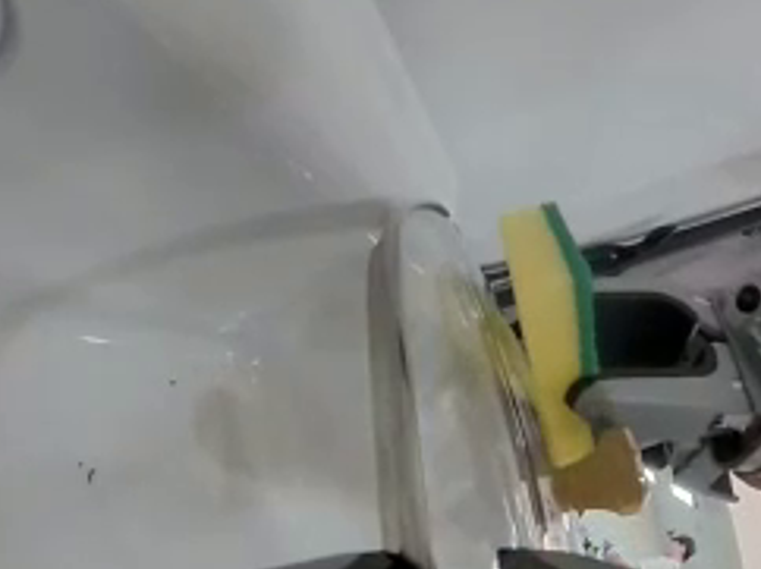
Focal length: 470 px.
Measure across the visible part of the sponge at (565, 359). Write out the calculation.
Physical span ≈ 12.7 cm
Edge pixels: (537, 209), (584, 457)
Span in pixels = √((584 − 537)² + (457 − 209)²) = 252 px
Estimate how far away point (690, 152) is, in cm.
43.9
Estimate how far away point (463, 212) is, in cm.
45.0
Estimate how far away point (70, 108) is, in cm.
8.0
